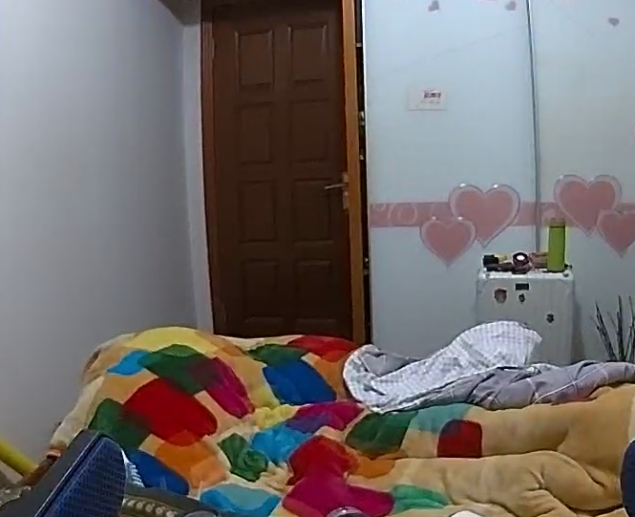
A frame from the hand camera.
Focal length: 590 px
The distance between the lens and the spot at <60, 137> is two hundred four centimetres.
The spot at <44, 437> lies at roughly one hundred eighty-six centimetres from the camera.
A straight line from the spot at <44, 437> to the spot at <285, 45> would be two hundred twenty-three centimetres long.
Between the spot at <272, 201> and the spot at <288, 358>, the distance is one hundred eighty-five centimetres.
